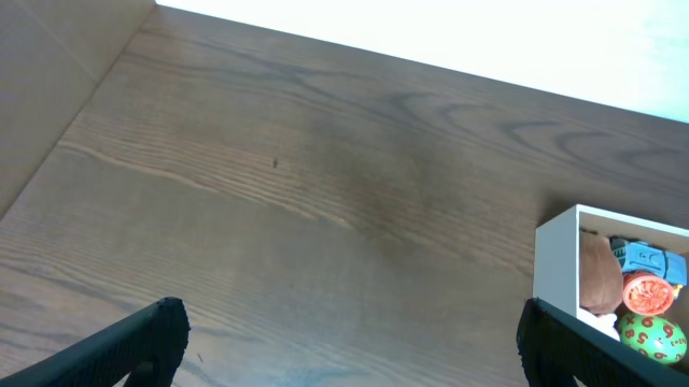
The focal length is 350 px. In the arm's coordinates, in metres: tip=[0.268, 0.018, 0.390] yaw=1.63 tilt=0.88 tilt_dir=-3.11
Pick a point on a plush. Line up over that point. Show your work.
Plush: at (601, 280)
Where the gripper would land: (331, 344)
Error right in the picture ≈ 0.320 m
Error up in the picture ≈ 0.072 m
Picture right, in the arm's axes = (cos(yaw), sin(yaw)) = (cos(1.63), sin(1.63)) = (-0.059, 0.998)
Picture up, in the arm's axes = (-sin(yaw), cos(yaw)) = (-0.998, -0.059)
Move = error right * picture right + error up * picture up = 0.320 * (-0.059, 0.998) + 0.072 * (-0.998, -0.059) = (-0.091, 0.315) m
New position = tip + move = (0.268, 0.018) + (-0.091, 0.315) = (0.177, 0.333) m
Length of the move = sqrt((-0.091)^2 + 0.315^2) = 0.328 m
Lined up already (within 0.02 m)? 0.328 >= 0.02, so no
